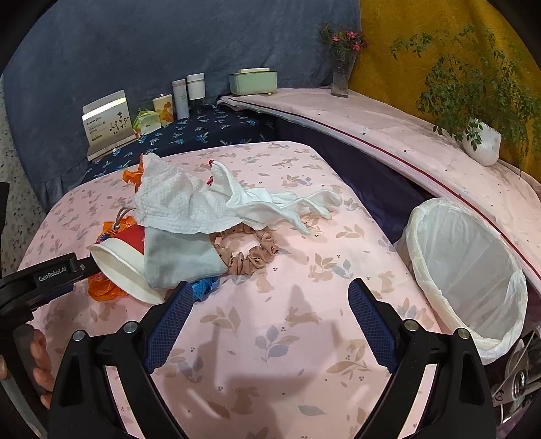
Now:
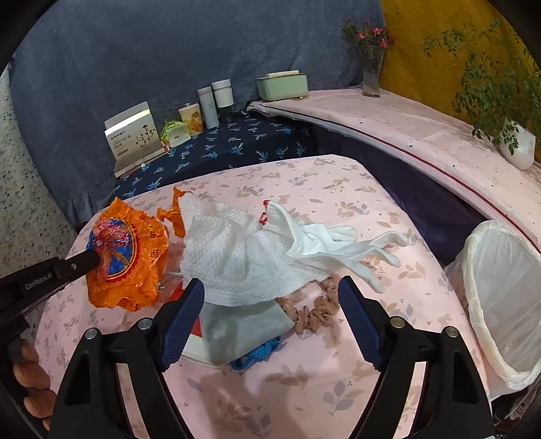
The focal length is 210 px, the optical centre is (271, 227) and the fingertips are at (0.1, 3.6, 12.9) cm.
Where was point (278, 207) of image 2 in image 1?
[222, 166]
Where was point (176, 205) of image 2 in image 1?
[140, 166]
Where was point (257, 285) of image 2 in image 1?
[197, 221]
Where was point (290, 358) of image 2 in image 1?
[224, 300]
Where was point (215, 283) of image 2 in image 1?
[160, 210]
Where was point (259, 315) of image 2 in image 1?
[197, 256]
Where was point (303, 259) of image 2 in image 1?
[239, 208]
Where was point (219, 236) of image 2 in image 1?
[170, 178]
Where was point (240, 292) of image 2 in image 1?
[181, 221]
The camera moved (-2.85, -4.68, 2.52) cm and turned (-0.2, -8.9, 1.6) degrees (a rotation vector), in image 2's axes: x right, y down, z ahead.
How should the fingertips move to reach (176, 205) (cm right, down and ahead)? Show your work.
Same point in image 1: (140, 166)
Lens distortion: too large to triangulate
Depth ≈ 22.9 cm
Right of the camera ≈ -11.3 cm
Down from the camera ≈ -2.5 cm
Offset = (right, down, depth) - fingertips = (-11.3, -2.5, 22.9) - (0.1, 3.6, 12.9) = (-11.4, -6.1, 10.0) cm
Would closing now pinch that exact spot? no
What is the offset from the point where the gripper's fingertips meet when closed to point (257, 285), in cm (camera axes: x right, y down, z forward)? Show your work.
Same point in image 1: (197, 221)
Lens distortion: small
Without the rotation = (197, 221) rotated by (0.2, 8.9, -1.6) degrees = (232, 222)
Shift in y = 222 - 285 = -63 px
Pixels from centre = 222 - 227 = -5 px
Depth = (focal length · move down - pixels from centre · move ahead) / shift = (210 · (-4.68) - (-5) · 2.52) / (-63) = (-982.8 - (-12.6)) / (-63) = -970.2 / (-63) = 15.4 cm
Right of the camera ≈ -1.1 cm
Down from the camera ≈ 4.4 cm
Offset = (right, down, depth) - fingertips = (-1.1, 4.4, 15.4) - (0.1, 3.6, 12.9) = (-1.2, 0.8, 2.5) cm
Would closing now pinch that exact spot? no
